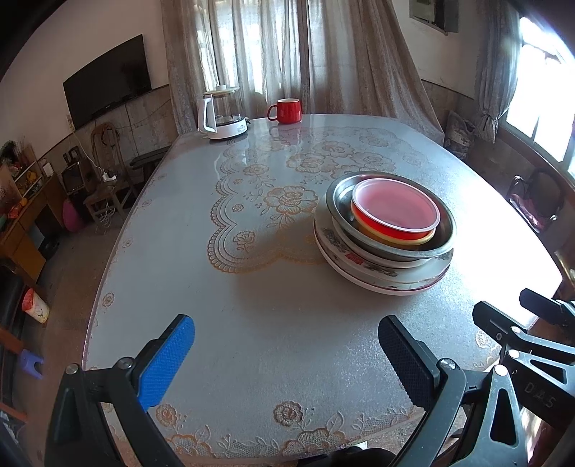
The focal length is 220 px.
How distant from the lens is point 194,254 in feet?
0.979

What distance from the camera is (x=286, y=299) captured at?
247 millimetres

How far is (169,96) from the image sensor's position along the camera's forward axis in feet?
4.416

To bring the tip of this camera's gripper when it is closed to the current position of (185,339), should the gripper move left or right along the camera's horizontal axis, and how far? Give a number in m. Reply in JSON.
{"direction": "left", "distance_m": 0.050}

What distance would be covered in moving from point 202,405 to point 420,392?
196mm

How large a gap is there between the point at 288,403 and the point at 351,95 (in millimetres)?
2027

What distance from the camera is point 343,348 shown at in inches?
8.01

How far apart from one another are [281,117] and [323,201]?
0.557 m

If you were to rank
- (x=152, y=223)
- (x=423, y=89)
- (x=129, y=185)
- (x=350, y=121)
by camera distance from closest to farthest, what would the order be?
1. (x=152, y=223)
2. (x=350, y=121)
3. (x=423, y=89)
4. (x=129, y=185)

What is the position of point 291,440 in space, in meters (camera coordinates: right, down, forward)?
(0.005, 0.171, 0.144)

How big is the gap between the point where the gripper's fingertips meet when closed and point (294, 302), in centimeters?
11.5

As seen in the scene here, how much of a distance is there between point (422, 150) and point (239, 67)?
5.127 ft

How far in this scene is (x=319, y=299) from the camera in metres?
0.244

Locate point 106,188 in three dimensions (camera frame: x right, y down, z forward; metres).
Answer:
(-1.626, -0.572, 1.456)

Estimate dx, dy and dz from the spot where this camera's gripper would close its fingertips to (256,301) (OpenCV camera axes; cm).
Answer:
(-3.4, 2.3, 11.6)

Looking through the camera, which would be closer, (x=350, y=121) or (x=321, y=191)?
(x=321, y=191)

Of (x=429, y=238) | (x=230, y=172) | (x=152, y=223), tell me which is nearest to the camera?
(x=429, y=238)

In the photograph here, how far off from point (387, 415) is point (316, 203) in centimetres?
32.0

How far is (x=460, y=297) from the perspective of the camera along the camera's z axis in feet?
0.736

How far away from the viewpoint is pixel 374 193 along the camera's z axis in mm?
277

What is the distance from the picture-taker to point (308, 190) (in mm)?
392

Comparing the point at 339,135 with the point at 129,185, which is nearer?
the point at 339,135

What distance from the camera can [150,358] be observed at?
0.221 ft

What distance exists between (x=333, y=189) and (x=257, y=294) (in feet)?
0.517

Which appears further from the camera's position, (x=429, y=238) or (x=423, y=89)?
(x=423, y=89)

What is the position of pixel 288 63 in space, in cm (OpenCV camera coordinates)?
(1.9, -153.2, 132.5)

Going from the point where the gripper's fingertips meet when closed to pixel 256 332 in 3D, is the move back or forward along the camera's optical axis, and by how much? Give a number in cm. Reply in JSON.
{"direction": "forward", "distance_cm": 9.0}
